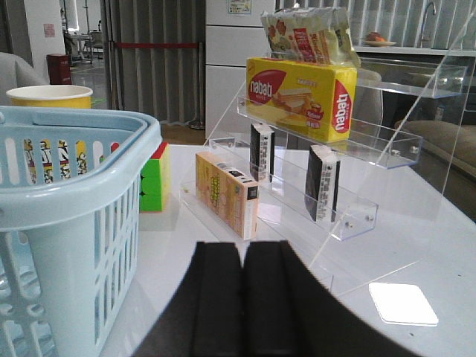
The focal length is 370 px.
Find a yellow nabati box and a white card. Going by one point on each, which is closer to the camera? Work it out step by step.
Yellow nabati box: at (300, 97), depth: about 49.0 cm
White card: at (401, 303), depth: about 40.6 cm
Comparison: 40.6 < 49.0
Closer: white card
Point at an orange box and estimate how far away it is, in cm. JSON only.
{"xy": [227, 193], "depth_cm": 51.9}
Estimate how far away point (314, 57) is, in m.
0.52
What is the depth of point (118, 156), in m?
0.27
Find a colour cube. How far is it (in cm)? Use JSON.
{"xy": [155, 178], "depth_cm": 56.1}
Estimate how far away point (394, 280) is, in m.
0.44
